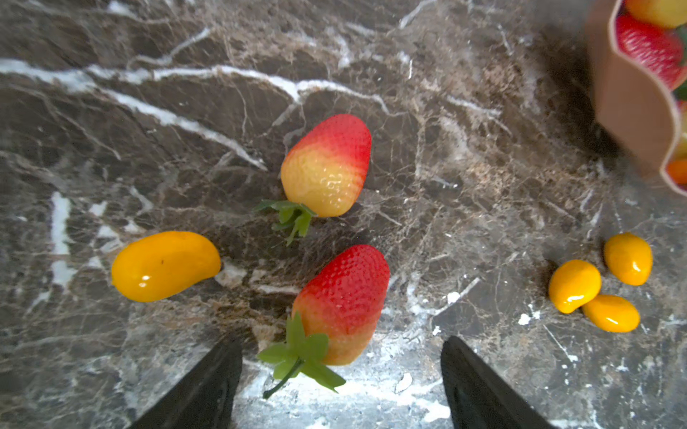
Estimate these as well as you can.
Expressed in the hand's own frame, the displacement to the red strawberry at (325,164) is 0.01 metres to the left, 0.06 metres up and 0.05 metres forward.
